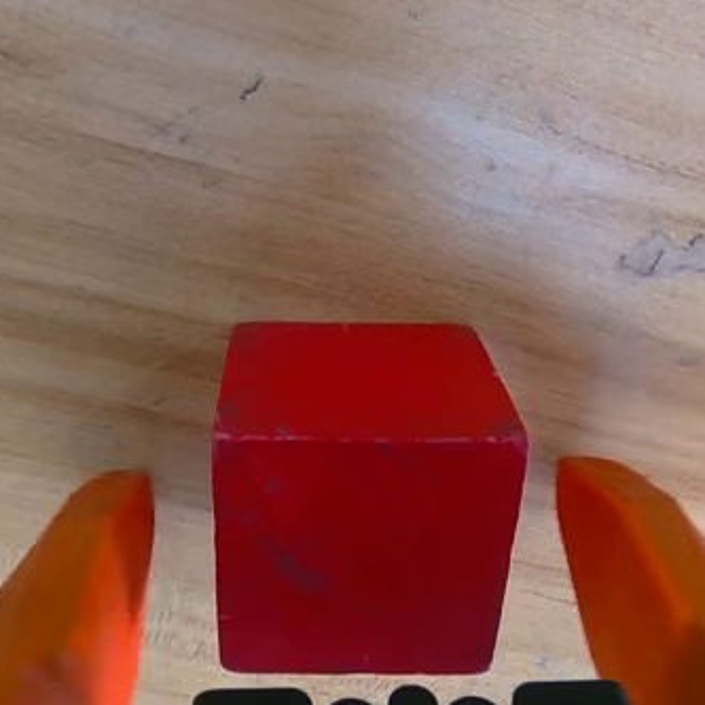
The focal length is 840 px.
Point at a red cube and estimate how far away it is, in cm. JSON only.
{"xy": [360, 538], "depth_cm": 10.8}
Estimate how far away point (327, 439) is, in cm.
10.1
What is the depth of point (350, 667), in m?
0.119
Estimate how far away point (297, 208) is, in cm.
12.9
